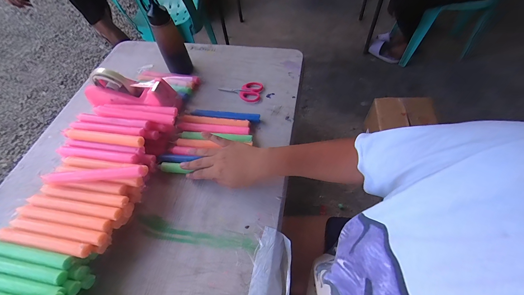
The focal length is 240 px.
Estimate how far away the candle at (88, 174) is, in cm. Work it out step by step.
Edge pixels: (43, 179), (147, 171)
Actual size ≈ 17.4 cm
Size in the image = sqrt((147 - 43)^2 + (179 - 171)^2) = 104 px
Distance from the camera = focal length * actual size / size in the image = 240 * 17.4 / 104 = 40.2 cm
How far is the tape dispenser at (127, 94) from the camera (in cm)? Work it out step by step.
Edge pixels: (84, 93), (180, 97)
Actual size ≈ 20.9 cm
Size in the image = sqrt((180 - 84)^2 + (97 - 93)^2) = 96 px
Distance from the camera = focal length * actual size / size in the image = 240 * 20.9 / 96 = 52.2 cm
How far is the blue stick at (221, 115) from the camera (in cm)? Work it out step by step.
Edge pixels: (190, 113), (260, 118)
Actual size ≈ 16.0 cm
Size in the image = sqrt((260 - 190)^2 + (118 - 113)^2) = 70 px
Distance from the camera = focal length * actual size / size in the image = 240 * 16.0 / 70 = 54.9 cm
